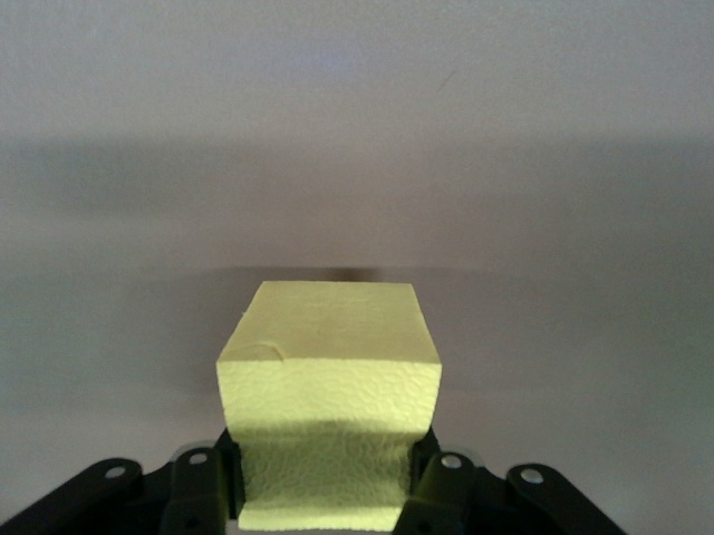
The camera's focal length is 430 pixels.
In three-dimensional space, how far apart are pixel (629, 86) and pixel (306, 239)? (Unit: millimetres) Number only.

147

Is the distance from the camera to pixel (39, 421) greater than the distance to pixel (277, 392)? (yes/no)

yes

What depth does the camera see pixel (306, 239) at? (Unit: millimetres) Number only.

199

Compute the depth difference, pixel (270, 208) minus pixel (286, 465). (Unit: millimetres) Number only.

66

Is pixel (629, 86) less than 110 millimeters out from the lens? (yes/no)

no

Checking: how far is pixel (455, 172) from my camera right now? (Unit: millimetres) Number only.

185

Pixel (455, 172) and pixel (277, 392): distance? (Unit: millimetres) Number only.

120

